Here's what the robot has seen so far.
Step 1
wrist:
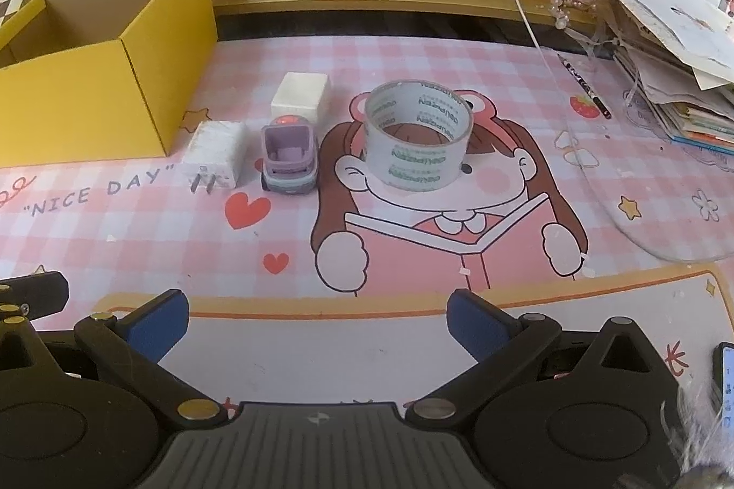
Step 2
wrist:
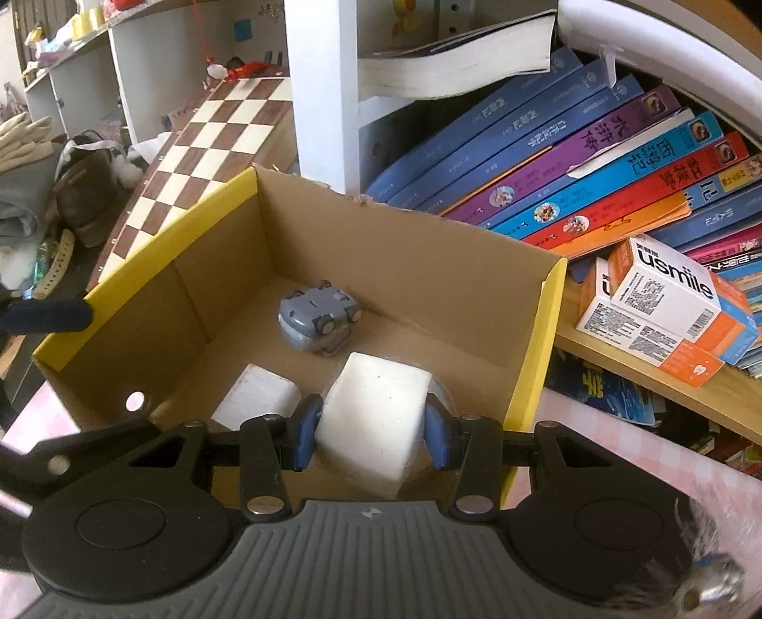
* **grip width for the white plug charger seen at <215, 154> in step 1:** 4.8 cm
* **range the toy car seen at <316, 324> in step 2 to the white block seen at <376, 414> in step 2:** 12.2 cm
